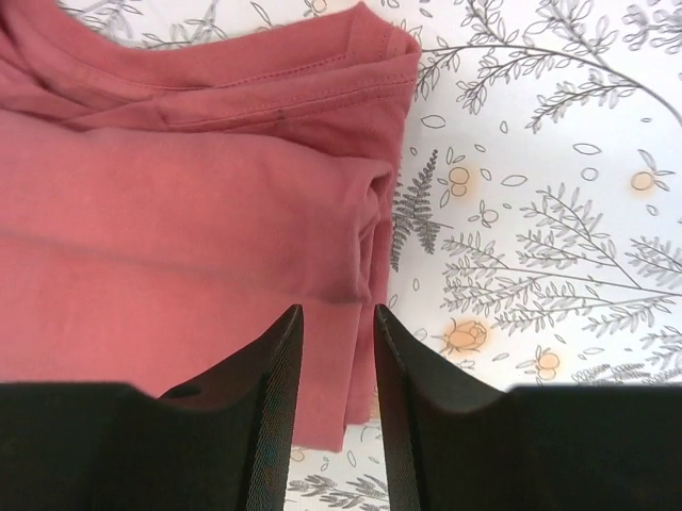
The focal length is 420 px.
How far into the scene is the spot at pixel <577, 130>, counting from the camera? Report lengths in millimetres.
178 millimetres.
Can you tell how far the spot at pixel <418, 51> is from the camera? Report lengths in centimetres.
17.1 centimetres.
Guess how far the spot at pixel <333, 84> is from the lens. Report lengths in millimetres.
174 millimetres.
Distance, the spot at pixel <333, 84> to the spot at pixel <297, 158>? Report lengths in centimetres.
3.6 centimetres.
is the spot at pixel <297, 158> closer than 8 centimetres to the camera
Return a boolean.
False
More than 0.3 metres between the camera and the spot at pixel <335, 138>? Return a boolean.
False
